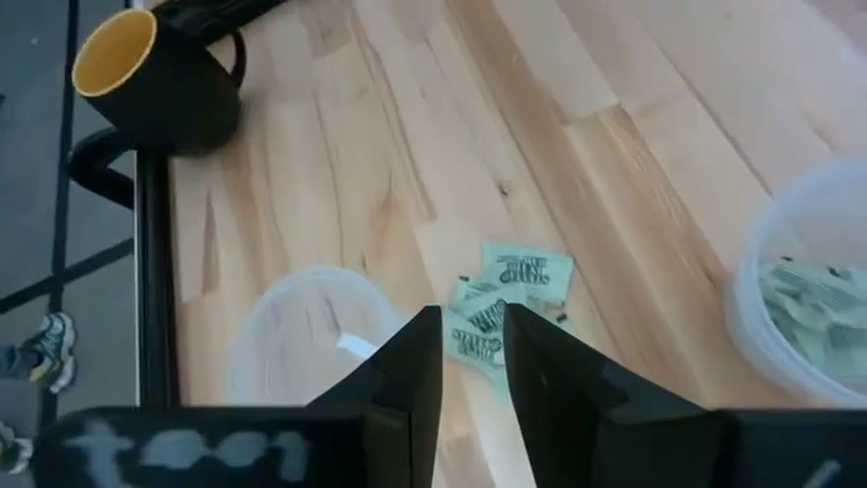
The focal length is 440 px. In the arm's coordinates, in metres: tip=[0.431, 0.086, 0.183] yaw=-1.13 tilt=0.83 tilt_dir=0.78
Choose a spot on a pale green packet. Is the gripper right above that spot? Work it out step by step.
Pale green packet: pixel (516, 265)
Going straight down, the gripper lands at: (558, 397)
Offset right in the image ≈ -0.018 m
Offset up in the image ≈ 0.087 m
Image right, in the arm's axes = (cos(yaw), sin(yaw)) = (cos(-1.13), sin(-1.13)) = (0.427, -0.904)
Image up, in the arm's axes = (-sin(yaw), cos(yaw)) = (0.904, 0.427)
Move = offset right * image right + offset up * image up = -0.018 * (0.427, -0.904) + 0.087 * (0.904, 0.427) = (0.071, 0.053) m
Target = tip + move = (0.431, 0.086) + (0.071, 0.053) = (0.502, 0.139) m
Distance to move = sqrt(0.071^2 + 0.053^2) = 0.089 m
Lined up (within 0.02 m)? 0.089 >= 0.02, so no
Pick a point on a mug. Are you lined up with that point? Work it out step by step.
Mug: pixel (152, 80)
Going straight down, the gripper lands at: (558, 397)
Offset right in the image ≈ -0.273 m
Offset up in the image ≈ 0.236 m
Image right, in the arm's axes = (cos(yaw), sin(yaw)) = (cos(-1.13), sin(-1.13)) = (0.427, -0.904)
Image up, in the arm's axes = (-sin(yaw), cos(yaw)) = (0.904, 0.427)
Move = offset right * image right + offset up * image up = -0.273 * (0.427, -0.904) + 0.236 * (0.904, 0.427) = (0.097, 0.348) m
Target = tip + move = (0.431, 0.086) + (0.097, 0.348) = (0.528, 0.434) m
Distance to move = sqrt(0.097^2 + 0.348^2) = 0.361 m
Lined up (within 0.02 m)? 0.361 >= 0.02, so no
